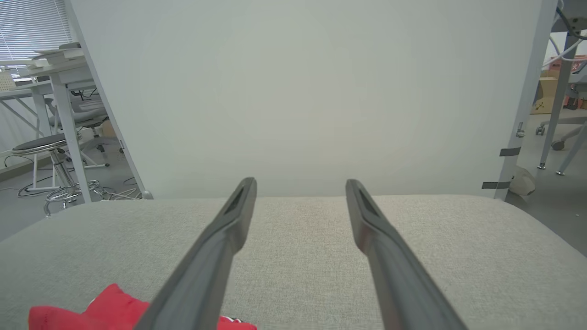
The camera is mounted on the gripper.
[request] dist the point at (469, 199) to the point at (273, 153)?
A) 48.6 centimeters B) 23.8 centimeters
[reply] A
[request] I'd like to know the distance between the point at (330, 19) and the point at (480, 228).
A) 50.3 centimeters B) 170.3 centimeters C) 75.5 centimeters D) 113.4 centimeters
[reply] A
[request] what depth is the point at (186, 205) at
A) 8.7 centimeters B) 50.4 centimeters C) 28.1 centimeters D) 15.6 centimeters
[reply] B
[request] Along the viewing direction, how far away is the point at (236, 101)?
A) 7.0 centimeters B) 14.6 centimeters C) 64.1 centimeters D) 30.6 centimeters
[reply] C
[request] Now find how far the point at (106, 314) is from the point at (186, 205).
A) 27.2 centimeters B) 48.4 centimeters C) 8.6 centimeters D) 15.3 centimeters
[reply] A
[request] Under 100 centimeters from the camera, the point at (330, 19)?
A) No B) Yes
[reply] B
